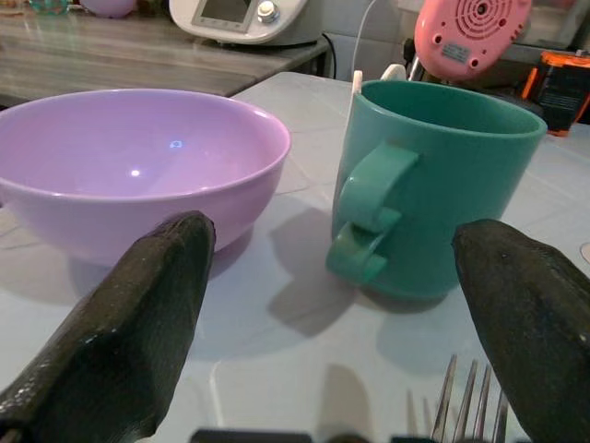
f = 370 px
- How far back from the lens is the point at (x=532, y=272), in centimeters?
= 7.1
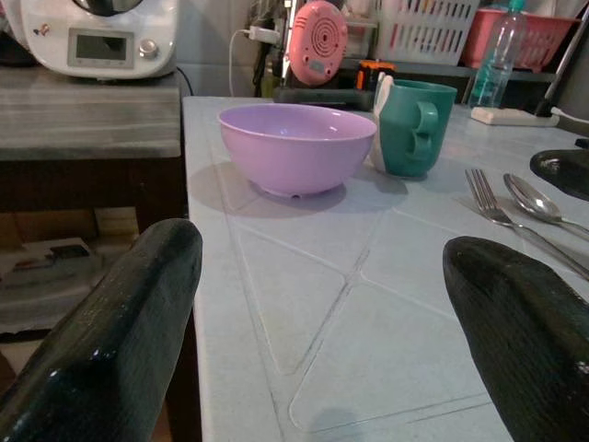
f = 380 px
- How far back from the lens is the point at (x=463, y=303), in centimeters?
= 8.9
